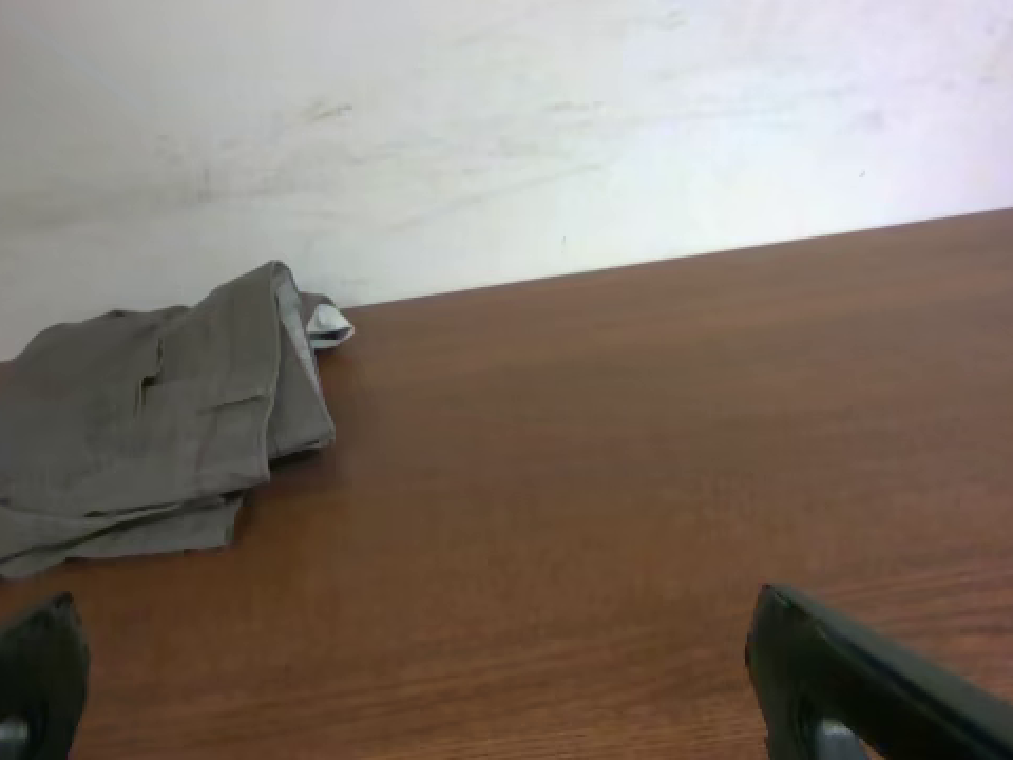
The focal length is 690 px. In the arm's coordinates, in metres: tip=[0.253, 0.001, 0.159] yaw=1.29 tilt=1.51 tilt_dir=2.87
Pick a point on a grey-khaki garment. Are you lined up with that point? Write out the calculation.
Grey-khaki garment: pixel (146, 410)
Going straight down, the gripper lands: below the picture
Error right in the picture ≈ -0.193 m
Error up in the picture ≈ 0.301 m
Picture right, in the arm's axes = (cos(yaw), sin(yaw)) = (cos(1.29), sin(1.29)) = (0.277, 0.961)
Picture up, in the arm's axes = (-sin(yaw), cos(yaw)) = (-0.961, 0.277)
Move = error right × picture right + error up × picture up = -0.193 × (0.277, 0.961) + 0.301 × (-0.961, 0.277) = (-0.343, -0.102) m
Target = tip + move = (0.253, 0.001) + (-0.343, -0.102) = (-0.090, -0.101) m
Length of the move = √((-0.343)² + (-0.102)²) = 0.358 m
Lined up (within 0.02 m)? 0.358 ≥ 0.02, so no
